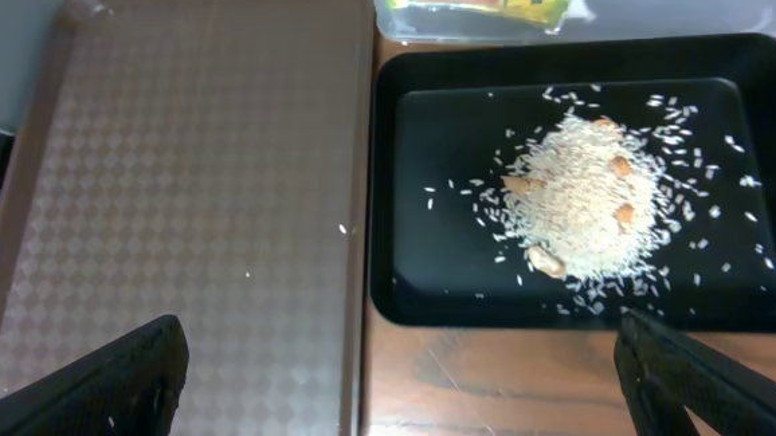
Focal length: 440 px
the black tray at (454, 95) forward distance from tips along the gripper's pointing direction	0.27 metres
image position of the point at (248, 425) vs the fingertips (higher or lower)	lower
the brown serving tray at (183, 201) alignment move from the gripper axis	left: 0.17 metres and down: 0.08 metres
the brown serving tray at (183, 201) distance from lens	0.35 metres
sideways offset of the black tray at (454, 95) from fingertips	right: 0.05 metres
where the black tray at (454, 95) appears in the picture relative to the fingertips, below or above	above
